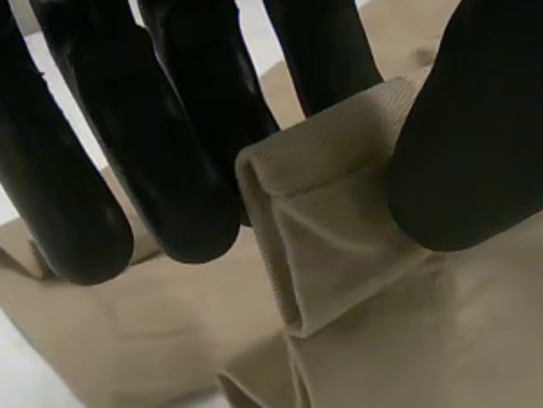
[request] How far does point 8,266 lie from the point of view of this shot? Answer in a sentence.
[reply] The camera is separated from point 8,266 by 36.1 centimetres.
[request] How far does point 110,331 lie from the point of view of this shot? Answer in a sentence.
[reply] The camera is separated from point 110,331 by 30.6 centimetres.
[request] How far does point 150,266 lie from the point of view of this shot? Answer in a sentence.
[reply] The camera is separated from point 150,266 by 33.9 centimetres.
